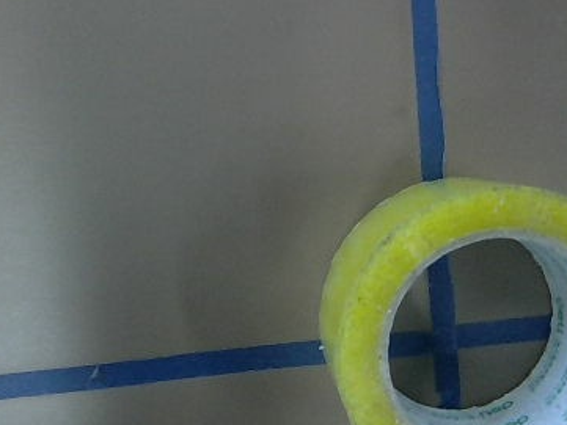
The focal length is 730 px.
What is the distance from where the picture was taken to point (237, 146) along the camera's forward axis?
0.234 m

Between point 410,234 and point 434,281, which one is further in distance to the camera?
point 434,281

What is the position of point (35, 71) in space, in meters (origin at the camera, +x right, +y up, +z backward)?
(-0.079, 0.045, -0.227)

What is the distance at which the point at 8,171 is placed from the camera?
0.232 meters

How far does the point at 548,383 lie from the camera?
0.244 m

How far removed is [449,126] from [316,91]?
0.045 metres

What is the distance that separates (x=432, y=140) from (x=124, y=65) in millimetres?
102

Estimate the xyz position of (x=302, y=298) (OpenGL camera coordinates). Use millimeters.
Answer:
(6, -29, -244)

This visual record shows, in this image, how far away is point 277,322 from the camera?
244 millimetres

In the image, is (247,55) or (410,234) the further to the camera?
(247,55)

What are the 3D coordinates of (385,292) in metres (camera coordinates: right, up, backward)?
(0.026, -0.021, -0.190)

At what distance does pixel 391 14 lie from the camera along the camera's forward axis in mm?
231

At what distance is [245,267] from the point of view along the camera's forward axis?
24.1 cm

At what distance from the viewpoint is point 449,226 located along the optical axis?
18.8cm

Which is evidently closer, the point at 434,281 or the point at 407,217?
the point at 407,217

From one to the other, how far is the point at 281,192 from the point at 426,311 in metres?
0.063

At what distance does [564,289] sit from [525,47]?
0.259 feet

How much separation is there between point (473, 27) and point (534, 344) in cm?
10.9

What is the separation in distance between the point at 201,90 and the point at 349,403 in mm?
106

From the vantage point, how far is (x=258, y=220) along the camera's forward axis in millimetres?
238

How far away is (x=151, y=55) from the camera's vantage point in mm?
228
